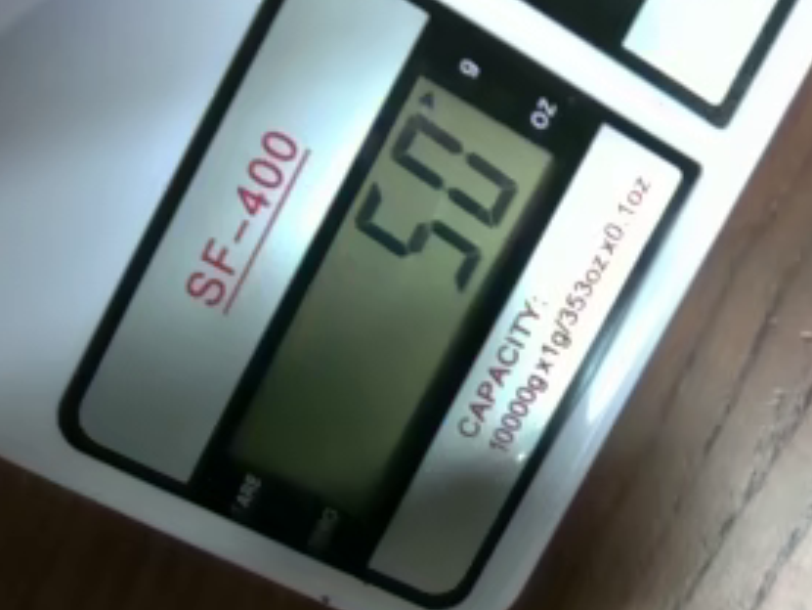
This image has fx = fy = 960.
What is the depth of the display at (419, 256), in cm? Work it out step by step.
Actual span ~ 5.3 cm
Edge pixels: (304, 488), (489, 118)
Span in pixels = sqrt((489 - 304)**2 + (488 - 118)**2) = 414 px
Depth = focal length * actual span / span in pixels = 960 * 5.3 / 414 = 12.3 cm
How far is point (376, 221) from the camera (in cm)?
12.0
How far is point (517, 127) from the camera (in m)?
0.121
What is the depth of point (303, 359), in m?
0.121
